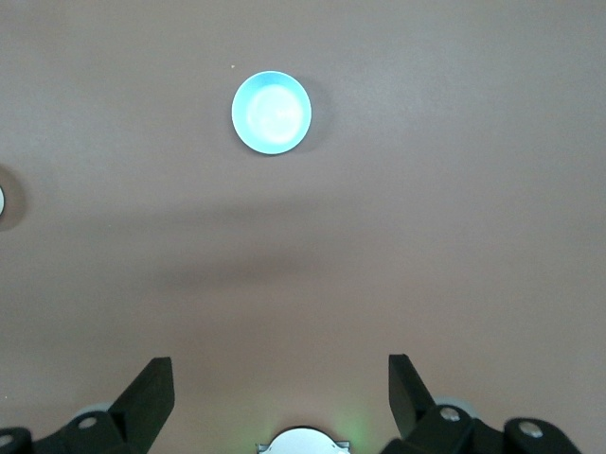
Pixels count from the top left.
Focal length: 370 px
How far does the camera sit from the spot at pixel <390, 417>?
That's 705 mm.

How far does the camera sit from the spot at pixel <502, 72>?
That's 559 mm.

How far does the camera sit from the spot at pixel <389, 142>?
That's 591 mm.

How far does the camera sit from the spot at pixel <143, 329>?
That's 686 mm.

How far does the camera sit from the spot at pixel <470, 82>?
That's 565 mm.

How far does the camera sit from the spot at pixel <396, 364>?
That's 141 mm.

